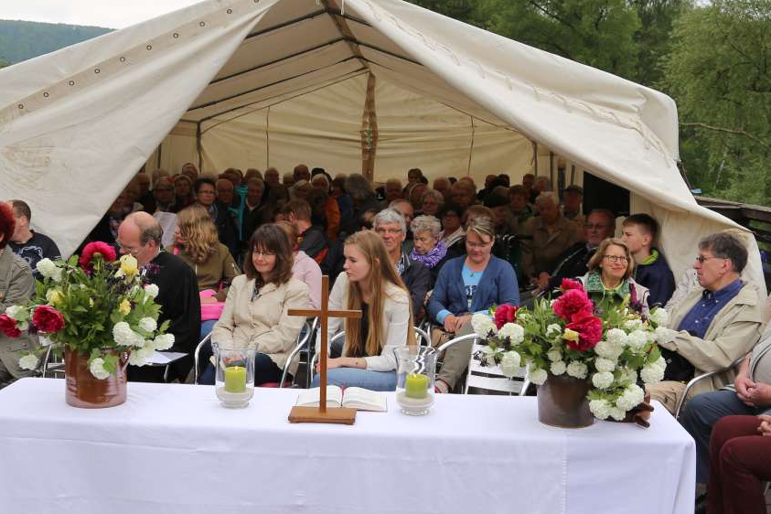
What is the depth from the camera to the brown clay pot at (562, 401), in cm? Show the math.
Edge pixels: (537, 402), (589, 402)
Real size across the line of sight ≈ 15.4 cm
Size in the image = 589 − 537 = 52 px
Focal length ≈ 920 px
Depth = focal length × real size / size in the image = 920 × 15.4 / 52 = 272.5 cm
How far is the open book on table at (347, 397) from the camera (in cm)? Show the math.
Edge pixels: (298, 394), (387, 402)
Real size across the line of sight ≈ 28.7 cm
Size in the image = √((387 − 298)² + (402 − 394)²) = 89 px
Depth = focal length × real size / size in the image = 920 × 28.7 / 89 = 296.7 cm
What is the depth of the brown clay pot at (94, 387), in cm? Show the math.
Edge pixels: (65, 379), (126, 379)
Real size across the line of sight ≈ 18.9 cm
Size in the image = 126 − 65 = 61 px
Depth = focal length × real size / size in the image = 920 × 18.9 / 61 = 285.0 cm
